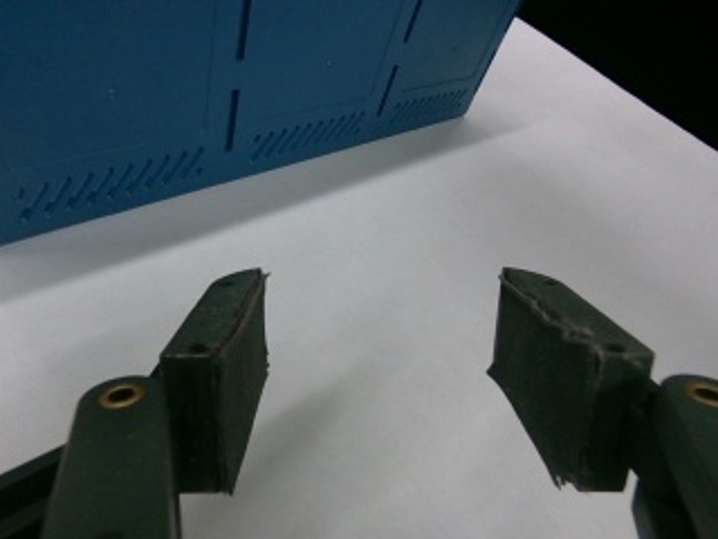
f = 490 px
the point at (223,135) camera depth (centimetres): 18
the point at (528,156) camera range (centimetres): 29
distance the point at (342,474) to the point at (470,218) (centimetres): 14
